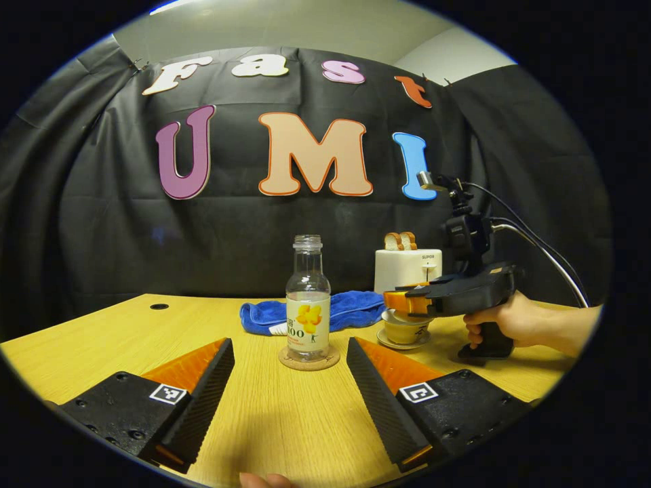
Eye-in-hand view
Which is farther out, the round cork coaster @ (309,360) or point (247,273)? point (247,273)
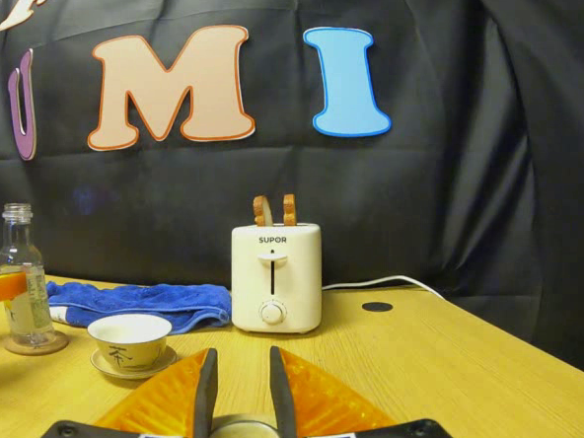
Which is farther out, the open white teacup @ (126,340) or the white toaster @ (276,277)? white toaster
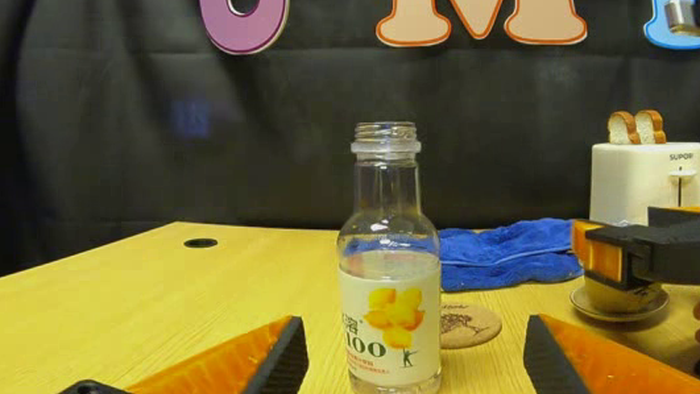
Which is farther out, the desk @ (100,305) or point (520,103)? point (520,103)
